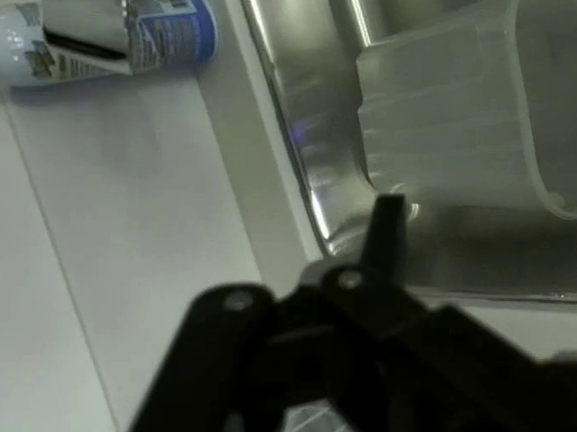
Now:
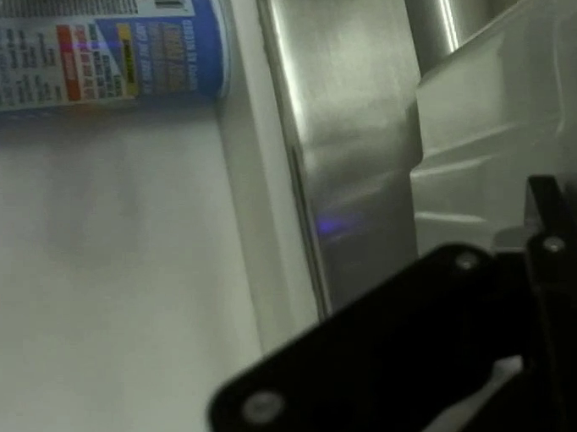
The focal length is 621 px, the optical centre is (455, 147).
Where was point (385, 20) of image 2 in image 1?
[311, 11]
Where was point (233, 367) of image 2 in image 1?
[223, 236]
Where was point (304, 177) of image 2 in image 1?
[277, 111]
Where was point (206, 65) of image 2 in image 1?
[204, 43]
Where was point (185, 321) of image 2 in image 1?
[191, 208]
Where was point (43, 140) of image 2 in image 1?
[90, 95]
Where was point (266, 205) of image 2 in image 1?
[253, 128]
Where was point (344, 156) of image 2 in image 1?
[298, 97]
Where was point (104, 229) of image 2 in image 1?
[135, 151]
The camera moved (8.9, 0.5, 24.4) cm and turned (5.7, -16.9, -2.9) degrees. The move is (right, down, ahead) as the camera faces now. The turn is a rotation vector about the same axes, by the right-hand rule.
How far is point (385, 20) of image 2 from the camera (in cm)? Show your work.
Same point in image 1: (311, 11)
Lens distortion: small
Corrected for the turn = (311, 11) rotated by (-5.7, 16.9, 2.9) degrees = (503, 75)
Disparity in x = 503 − 385 = 118 px
Pixels from centre = 503 − 455 = 48 px
Depth = (focal length × move right − pixels from centre × move ahead) ÷ disparity = (621 × 8.9 − 48 × 24.4) ÷ 118 = (5526.9 − 1171.2) ÷ 118 = 4355.7 ÷ 118 = 36.9 cm
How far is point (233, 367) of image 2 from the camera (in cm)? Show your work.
Same point in image 1: (223, 236)
Lens distortion: small
Corrected for the turn = (223, 236) rotated by (-5.7, 16.9, 2.9) degrees = (408, 286)
Disparity in x = 408 − 233 = 175 px
Pixels from centre = 408 − 455 = -47 px
Depth = (focal length × move right − pixels from centre × move ahead) ÷ disparity = (621 × 8.9 − (-47) × 24.4) ÷ 175 = (5526.9 − (-1146.8)) ÷ 175 = 6673.7 ÷ 175 = 38.1 cm
